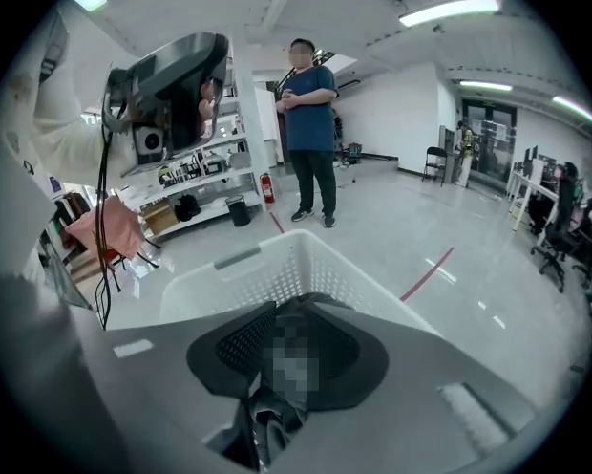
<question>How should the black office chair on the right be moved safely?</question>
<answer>Hold it by the backrest and roll it slowly on its casters, keeping clear of the desk.</answer>
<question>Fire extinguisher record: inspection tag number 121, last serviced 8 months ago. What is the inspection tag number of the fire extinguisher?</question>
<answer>The fire extinguisher's inspection tag number is 121.</answer>
<question>The spot at pixel x=384, y=142 vs the point at x=309, y=118: is the first one nearer the camera? Yes or no?</question>
<answer>No.</answer>
<question>How far off is the spot at pixel x=287, y=196 from whoever took this picture (metres)? Round it. Leave out the unit.</question>
<answer>2.4</answer>
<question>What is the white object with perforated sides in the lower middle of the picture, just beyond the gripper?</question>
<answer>It is a white plastic laundry-style basket.</answer>
<question>how far is the point at x=309, y=118 from the spot at pixel x=213, y=178 in real life
Report lengths in metres. Round it. Leave out the unit.</question>
<answer>1.3</answer>
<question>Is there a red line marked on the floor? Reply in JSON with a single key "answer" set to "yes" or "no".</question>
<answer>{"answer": "yes"}</answer>
